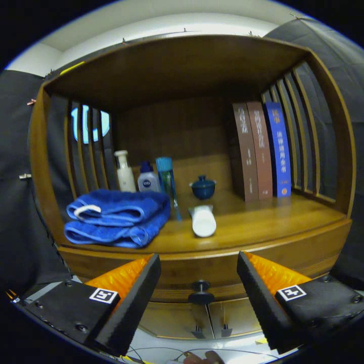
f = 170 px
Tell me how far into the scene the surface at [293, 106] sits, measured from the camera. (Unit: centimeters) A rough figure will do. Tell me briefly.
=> 29 centimetres, roughly.
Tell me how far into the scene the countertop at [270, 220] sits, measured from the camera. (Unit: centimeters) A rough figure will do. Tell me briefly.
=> 25 centimetres, roughly.
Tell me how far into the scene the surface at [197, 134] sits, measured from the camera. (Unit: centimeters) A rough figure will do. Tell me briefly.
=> 53 centimetres, roughly.
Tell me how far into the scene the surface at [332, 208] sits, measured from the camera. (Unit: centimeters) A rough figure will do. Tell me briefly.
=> 21 centimetres, roughly.
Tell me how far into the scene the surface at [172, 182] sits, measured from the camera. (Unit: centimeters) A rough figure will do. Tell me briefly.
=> 42 centimetres, roughly.
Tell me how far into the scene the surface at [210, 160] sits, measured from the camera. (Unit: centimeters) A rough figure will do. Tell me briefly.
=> 54 centimetres, roughly.
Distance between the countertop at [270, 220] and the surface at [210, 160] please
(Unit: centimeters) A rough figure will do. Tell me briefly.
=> Looks like 33 centimetres.
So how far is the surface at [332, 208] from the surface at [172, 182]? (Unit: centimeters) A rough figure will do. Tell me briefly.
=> Roughly 38 centimetres in a straight line.
